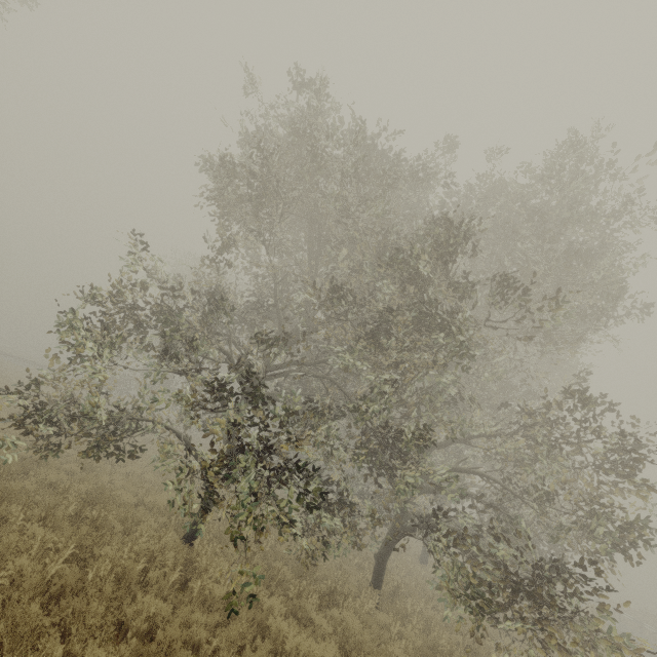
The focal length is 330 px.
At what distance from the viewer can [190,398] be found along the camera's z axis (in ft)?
19.9

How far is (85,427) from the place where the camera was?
25.9 ft

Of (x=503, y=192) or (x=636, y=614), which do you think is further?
(x=636, y=614)

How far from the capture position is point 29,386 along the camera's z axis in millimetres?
8164

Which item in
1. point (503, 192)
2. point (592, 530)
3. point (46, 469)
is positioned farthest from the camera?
point (503, 192)

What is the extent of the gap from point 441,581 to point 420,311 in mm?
6526

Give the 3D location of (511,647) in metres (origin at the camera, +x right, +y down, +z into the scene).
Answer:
(6.00, 10.43, 10.75)

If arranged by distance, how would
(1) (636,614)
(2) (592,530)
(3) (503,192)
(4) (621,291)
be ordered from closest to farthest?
1. (2) (592,530)
2. (4) (621,291)
3. (3) (503,192)
4. (1) (636,614)

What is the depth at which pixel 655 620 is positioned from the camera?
2781 centimetres

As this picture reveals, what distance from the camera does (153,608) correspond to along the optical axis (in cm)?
564

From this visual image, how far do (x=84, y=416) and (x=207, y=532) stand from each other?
484 centimetres

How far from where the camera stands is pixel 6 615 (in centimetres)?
427

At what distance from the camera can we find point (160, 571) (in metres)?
6.76

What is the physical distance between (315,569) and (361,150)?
13556 millimetres

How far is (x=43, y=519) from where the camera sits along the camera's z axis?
6.74 meters

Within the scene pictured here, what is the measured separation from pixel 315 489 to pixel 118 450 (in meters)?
6.72

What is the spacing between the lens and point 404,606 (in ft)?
34.5

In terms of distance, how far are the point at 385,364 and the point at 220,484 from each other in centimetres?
474

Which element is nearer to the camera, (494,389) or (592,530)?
(592,530)

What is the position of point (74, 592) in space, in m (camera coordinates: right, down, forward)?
(-4.37, 4.55, 5.65)

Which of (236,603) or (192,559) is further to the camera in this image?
(192,559)

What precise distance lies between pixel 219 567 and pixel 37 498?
4848 mm

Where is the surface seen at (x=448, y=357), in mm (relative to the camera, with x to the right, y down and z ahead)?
(2780, 680, 7637)
